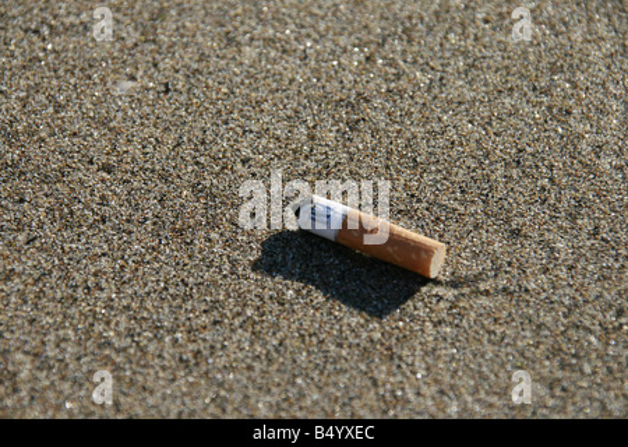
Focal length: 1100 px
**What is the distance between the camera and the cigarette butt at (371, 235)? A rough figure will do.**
9 inches

